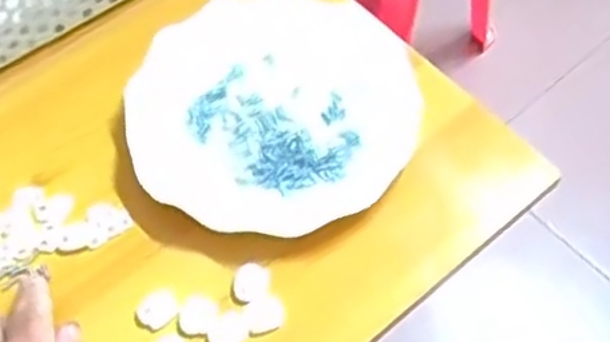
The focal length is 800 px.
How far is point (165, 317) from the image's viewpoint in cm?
46.6

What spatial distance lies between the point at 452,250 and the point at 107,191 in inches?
9.61

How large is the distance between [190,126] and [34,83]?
0.413ft

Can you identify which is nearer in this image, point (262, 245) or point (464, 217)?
point (262, 245)

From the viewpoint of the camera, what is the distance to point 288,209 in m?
0.492

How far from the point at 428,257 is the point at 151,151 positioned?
0.706 feet

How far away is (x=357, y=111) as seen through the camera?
530mm

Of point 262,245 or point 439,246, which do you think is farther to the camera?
point 439,246

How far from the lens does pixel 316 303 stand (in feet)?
2.021

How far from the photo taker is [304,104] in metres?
0.538

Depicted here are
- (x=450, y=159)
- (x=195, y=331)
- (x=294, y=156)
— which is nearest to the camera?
(x=195, y=331)

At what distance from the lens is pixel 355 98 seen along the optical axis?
0.534 meters

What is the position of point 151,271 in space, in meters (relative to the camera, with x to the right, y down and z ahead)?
(-0.093, 0.061, 0.488)

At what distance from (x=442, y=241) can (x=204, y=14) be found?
0.233 meters

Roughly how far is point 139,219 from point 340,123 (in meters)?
0.144

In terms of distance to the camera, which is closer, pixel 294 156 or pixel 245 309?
pixel 245 309

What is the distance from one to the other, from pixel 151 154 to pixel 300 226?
106 millimetres

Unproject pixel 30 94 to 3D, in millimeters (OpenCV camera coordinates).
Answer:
(-194, -54, 561)

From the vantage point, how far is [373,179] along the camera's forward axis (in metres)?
0.490

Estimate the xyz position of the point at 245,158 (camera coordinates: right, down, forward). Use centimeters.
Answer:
(-3.8, -0.8, 51.7)

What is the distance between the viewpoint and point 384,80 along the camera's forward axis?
0.533 m

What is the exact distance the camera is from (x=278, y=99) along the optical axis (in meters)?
0.540

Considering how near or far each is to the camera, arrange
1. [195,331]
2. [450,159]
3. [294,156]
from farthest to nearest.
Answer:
[450,159], [294,156], [195,331]
